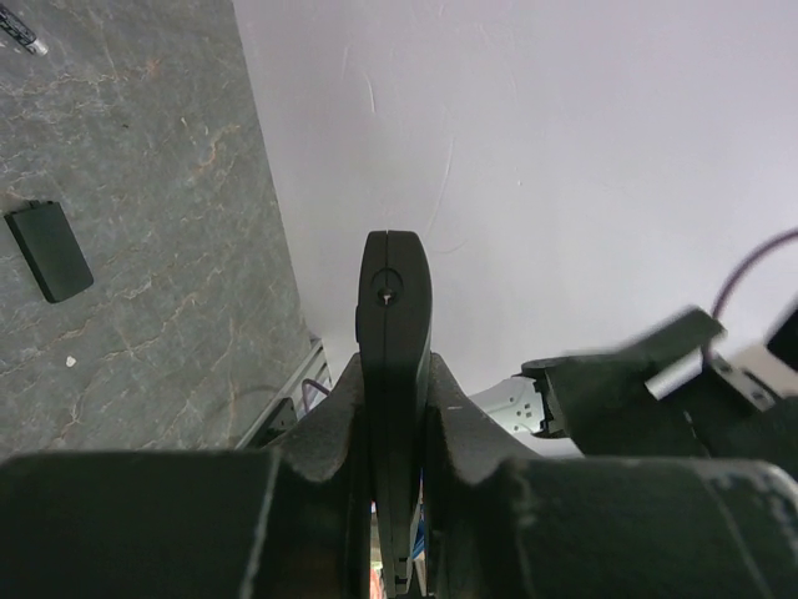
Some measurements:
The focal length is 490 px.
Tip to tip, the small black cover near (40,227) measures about 5.7 centimetres.
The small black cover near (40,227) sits 28.9 centimetres from the camera.
